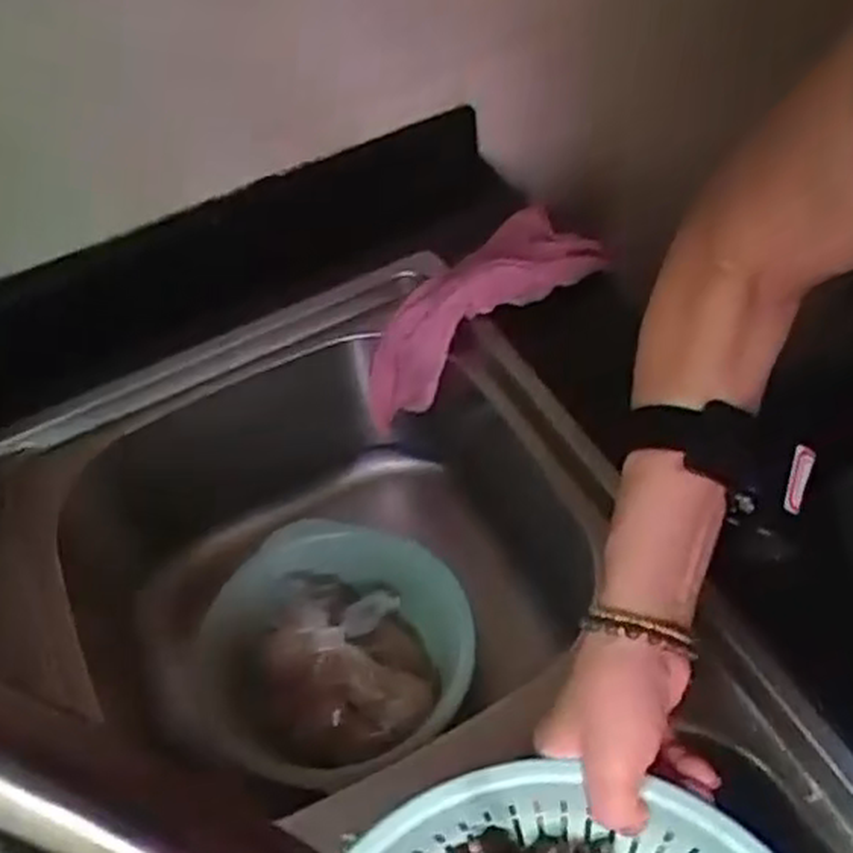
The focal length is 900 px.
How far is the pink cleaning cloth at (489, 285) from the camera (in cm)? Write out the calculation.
Edge pixels: (373, 424), (597, 242)
Actual size ≈ 22.4 cm
Size in pixels = √((597 − 373)² + (424 − 242)²) = 289 px
Distance from the camera = focal length × actual size ÷ size in pixels = 900 × 22.4 ÷ 289 = 69.8 cm
